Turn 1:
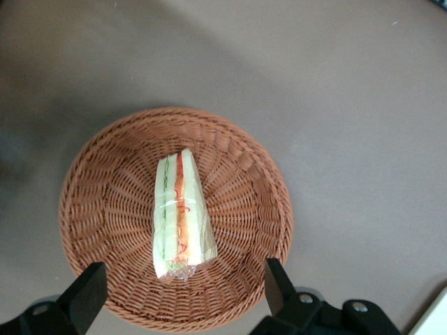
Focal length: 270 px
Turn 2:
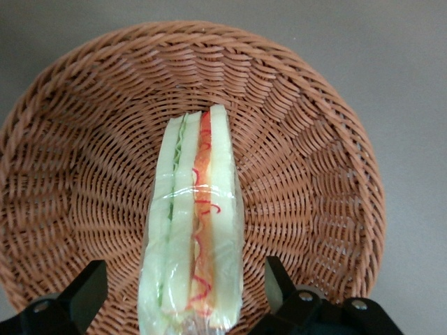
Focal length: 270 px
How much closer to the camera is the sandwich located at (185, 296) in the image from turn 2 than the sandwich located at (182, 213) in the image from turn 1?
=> 0.164 m
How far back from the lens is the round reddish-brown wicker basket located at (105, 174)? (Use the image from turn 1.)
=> 0.365 m
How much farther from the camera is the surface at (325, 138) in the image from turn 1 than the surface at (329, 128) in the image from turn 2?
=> 0.188 m
